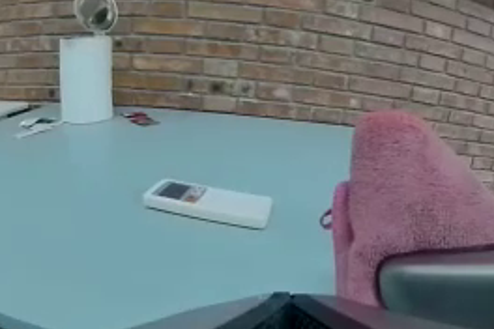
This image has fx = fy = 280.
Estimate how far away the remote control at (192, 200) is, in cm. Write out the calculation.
True size ≈ 15.9 cm
Opposite edges: (145, 192), (271, 214)
Size in the image = √((271 − 145)² + (214 − 192)²) = 128 px
Depth = focal length × true size / size in the image = 280 × 15.9 / 128 = 34.8 cm
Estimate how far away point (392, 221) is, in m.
0.10
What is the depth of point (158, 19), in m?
0.79
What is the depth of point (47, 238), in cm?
23.8
